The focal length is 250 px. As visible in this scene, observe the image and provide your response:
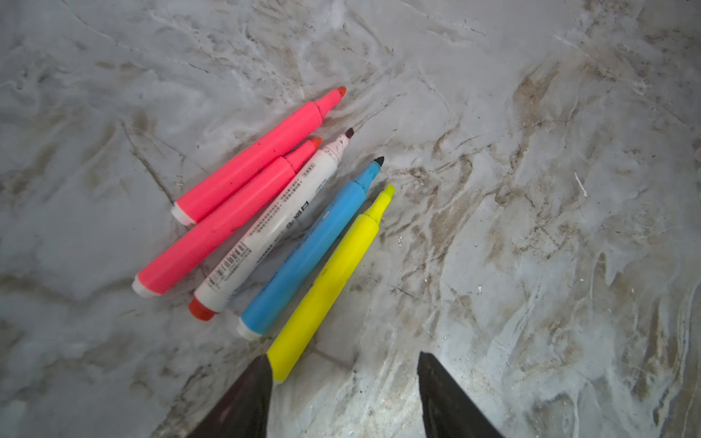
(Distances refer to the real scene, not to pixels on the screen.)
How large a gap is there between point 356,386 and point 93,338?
140 millimetres

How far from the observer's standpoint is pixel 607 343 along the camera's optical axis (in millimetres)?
163

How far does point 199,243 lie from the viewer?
12.8 cm

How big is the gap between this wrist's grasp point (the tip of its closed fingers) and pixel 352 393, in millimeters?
56

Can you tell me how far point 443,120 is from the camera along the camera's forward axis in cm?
17.4

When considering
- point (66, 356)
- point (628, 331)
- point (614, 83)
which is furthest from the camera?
point (614, 83)

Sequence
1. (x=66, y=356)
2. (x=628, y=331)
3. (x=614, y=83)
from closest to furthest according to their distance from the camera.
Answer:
(x=66, y=356), (x=628, y=331), (x=614, y=83)

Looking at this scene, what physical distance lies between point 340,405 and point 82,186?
0.601 ft

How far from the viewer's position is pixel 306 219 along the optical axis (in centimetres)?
15.1

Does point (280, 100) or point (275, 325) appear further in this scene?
point (280, 100)

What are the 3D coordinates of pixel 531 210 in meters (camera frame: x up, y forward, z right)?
(0.011, 0.171, 0.128)

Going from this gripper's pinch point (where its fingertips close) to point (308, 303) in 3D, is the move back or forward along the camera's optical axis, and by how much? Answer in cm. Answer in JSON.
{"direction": "forward", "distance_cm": 3.7}

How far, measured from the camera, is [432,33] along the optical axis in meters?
0.184

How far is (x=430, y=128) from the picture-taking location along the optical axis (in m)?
0.171

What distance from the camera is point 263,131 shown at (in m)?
0.155

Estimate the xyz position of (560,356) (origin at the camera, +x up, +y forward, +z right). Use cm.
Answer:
(-7.7, 15.7, 13.7)

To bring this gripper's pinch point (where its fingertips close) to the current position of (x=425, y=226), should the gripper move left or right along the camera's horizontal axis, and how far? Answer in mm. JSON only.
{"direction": "right", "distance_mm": 50}

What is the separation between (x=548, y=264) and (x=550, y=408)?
83 millimetres

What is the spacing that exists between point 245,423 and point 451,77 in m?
0.218

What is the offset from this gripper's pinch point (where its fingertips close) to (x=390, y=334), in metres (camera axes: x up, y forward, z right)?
(-0.009, 0.050, 0.025)

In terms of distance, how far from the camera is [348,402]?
137 mm

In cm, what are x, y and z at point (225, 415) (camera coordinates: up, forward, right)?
(-4.7, 6.6, -3.2)

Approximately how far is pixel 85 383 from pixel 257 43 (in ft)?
0.672

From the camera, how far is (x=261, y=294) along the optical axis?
12.9 cm

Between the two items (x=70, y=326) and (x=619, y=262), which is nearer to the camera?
(x=70, y=326)

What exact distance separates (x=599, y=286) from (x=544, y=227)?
0.174ft

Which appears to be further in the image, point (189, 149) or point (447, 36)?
point (447, 36)
